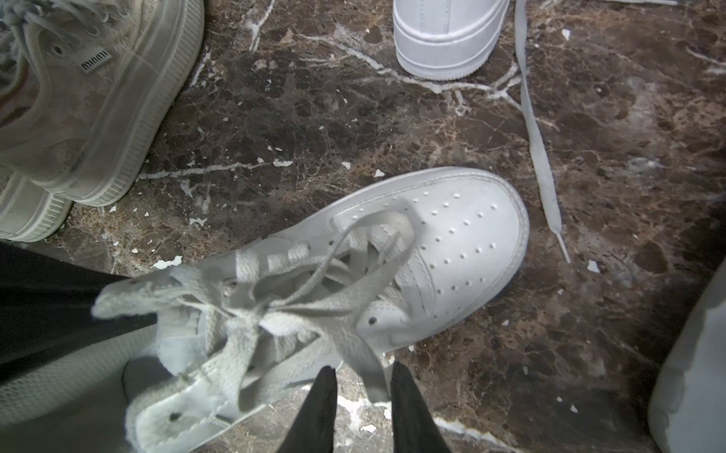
**For alignment with the white perforated leather sneaker at (460, 251), what lateral step should the arm take, in inches? A rough figure will do.**
2 inches to the right

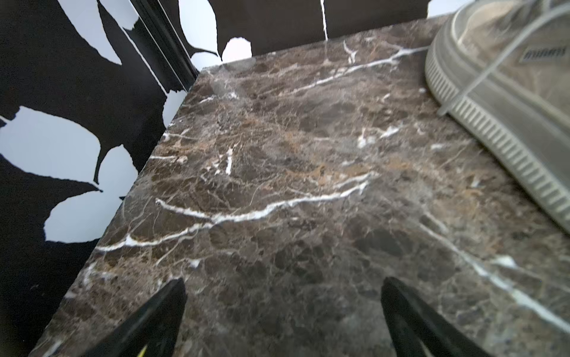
**For alignment with the beige shoe at (508, 92), what lateral step should the arm take, in inches? A rough figure will do.**
7 inches to the right

